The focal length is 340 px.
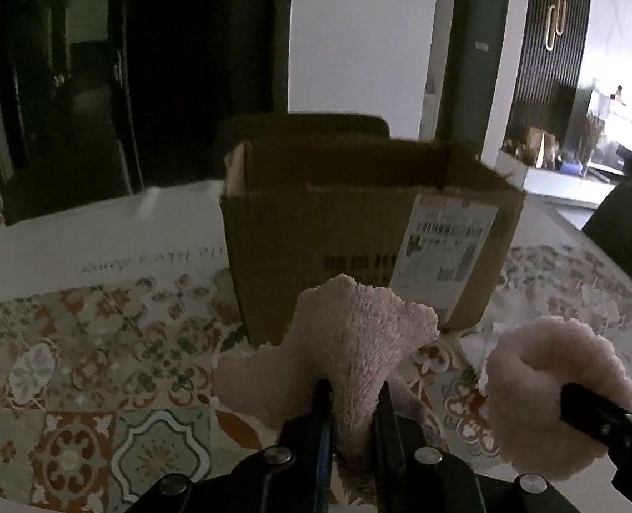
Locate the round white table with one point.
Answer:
[50,237]

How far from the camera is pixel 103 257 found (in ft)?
1.44

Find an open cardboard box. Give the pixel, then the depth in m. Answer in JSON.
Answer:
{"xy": [355, 216], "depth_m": 0.232}

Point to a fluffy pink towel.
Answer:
(361, 338)

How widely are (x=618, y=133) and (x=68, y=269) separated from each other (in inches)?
155.09

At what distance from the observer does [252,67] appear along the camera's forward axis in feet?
4.40

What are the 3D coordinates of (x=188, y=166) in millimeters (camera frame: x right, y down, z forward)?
(-625, -454, 1557)

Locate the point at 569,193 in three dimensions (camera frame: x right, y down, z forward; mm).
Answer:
(1992, -591, 2162)

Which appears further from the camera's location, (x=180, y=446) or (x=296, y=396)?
(x=180, y=446)

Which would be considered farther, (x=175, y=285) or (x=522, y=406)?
(x=175, y=285)

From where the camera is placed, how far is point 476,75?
2.67 meters

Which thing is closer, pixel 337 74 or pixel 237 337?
pixel 237 337

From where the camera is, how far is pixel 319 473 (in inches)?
2.57

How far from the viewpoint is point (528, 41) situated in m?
1.83

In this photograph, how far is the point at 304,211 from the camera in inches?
8.86

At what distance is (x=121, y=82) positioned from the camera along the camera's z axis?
1207 mm

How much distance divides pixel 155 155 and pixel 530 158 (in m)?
2.41

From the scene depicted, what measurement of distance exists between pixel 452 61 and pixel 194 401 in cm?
383.0

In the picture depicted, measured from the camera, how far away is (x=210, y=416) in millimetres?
244

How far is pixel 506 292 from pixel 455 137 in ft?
11.17
